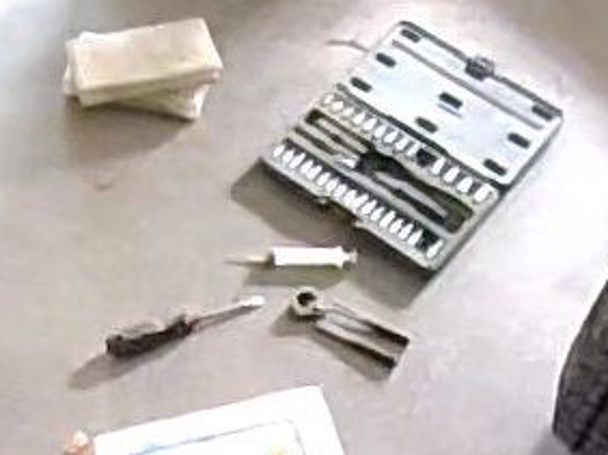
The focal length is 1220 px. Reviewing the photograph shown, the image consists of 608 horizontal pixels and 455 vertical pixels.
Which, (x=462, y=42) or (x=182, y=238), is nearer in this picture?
(x=182, y=238)

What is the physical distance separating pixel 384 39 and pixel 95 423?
2.568 feet

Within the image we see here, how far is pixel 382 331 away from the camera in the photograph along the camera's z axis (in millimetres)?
1637

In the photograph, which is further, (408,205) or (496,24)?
(496,24)

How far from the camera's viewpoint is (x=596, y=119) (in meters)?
1.926

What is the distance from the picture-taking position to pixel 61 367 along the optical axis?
1.560 meters

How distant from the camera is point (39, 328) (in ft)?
5.201

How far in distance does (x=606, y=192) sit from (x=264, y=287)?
542mm

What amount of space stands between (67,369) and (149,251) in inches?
8.00

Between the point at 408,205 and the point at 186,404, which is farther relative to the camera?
the point at 408,205

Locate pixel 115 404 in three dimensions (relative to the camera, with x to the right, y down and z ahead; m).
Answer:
(-0.240, 0.225, 1.548)

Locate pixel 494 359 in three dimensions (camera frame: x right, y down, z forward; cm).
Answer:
(24.8, 17.1, 163.5)

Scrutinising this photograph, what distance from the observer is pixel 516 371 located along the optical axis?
1.628 m

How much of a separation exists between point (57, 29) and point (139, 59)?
19.0cm

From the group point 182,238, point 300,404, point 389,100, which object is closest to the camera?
point 300,404

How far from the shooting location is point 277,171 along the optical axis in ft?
5.717

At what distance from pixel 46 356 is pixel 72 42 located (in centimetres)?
49.0

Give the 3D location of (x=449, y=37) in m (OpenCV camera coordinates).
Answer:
(0.232, -0.304, 1.964)

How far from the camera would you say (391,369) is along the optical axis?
5.301 feet

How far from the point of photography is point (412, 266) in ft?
5.522

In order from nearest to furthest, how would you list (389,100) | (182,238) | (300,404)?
(300,404) → (182,238) → (389,100)

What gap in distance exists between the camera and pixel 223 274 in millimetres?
1645

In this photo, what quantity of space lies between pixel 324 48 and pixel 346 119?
15.4cm
